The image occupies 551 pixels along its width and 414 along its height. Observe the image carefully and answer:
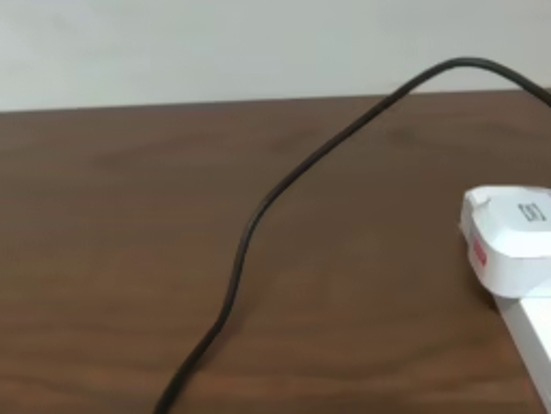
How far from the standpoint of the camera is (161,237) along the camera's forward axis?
43.6 centimetres

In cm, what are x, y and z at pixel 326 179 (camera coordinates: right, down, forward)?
(3.4, -2.0, 49.1)

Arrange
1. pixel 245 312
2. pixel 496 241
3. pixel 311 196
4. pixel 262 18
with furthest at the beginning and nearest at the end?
pixel 262 18 > pixel 311 196 > pixel 245 312 > pixel 496 241

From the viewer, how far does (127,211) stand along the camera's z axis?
0.465 meters

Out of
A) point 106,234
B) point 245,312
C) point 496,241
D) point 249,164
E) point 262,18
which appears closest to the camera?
point 496,241

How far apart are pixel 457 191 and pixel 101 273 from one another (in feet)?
0.774

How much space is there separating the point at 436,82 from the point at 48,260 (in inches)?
14.58

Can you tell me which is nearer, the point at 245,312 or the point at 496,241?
the point at 496,241

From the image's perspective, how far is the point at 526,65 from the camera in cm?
60.6

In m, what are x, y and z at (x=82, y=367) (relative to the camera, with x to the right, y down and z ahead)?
(-0.097, 0.080, 0.340)

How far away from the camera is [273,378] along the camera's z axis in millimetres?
331

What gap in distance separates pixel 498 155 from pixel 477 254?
171 millimetres

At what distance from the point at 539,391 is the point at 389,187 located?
19.1 centimetres

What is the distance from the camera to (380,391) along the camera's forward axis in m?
0.323

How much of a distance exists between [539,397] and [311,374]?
0.327 feet

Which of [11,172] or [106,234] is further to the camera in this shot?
[11,172]

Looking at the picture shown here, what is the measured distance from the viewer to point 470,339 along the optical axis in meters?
0.351

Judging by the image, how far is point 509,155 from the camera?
1.679 feet

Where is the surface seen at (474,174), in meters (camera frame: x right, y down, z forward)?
(0.134, -0.022, 0.489)

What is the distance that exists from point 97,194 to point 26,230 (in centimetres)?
5.8

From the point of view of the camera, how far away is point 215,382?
0.330 m

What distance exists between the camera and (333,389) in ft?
1.065

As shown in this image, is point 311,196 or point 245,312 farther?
point 311,196
